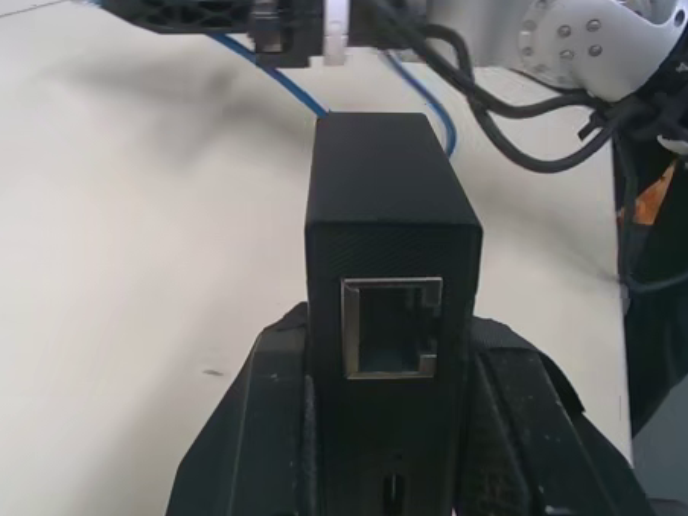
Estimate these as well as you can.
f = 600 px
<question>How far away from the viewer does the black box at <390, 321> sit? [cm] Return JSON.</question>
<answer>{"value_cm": 7.2}</answer>
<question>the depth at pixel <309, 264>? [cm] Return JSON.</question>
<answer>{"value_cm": 7.0}</answer>
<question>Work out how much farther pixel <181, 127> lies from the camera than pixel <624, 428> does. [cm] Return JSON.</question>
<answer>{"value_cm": 5.0}</answer>
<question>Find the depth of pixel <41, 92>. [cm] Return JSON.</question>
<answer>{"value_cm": 29.3}</answer>
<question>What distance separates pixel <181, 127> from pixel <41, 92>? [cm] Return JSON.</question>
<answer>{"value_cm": 6.9}</answer>
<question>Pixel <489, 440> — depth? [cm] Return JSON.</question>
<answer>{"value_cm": 7.0}</answer>
